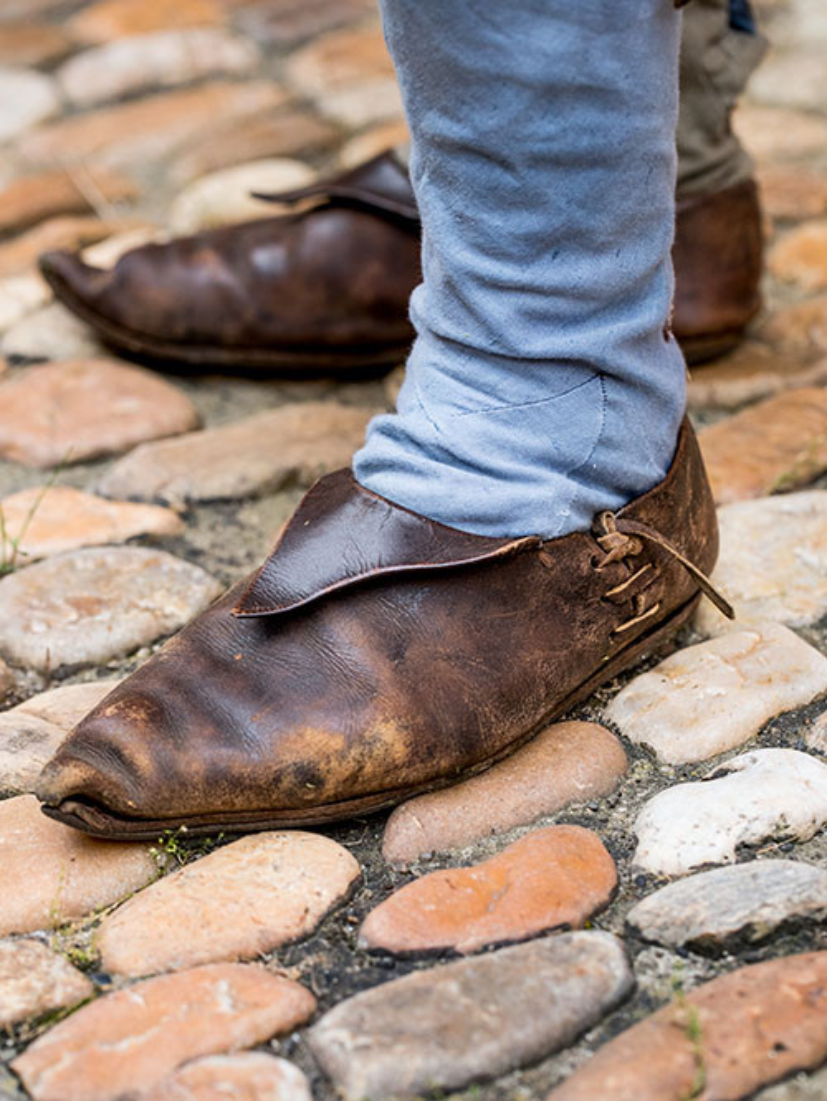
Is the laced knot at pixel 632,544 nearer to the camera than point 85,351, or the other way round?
The laced knot at pixel 632,544
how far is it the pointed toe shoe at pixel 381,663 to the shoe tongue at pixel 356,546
4 cm
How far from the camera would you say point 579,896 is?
67 cm
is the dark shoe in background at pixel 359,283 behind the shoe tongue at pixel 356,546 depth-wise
Yes
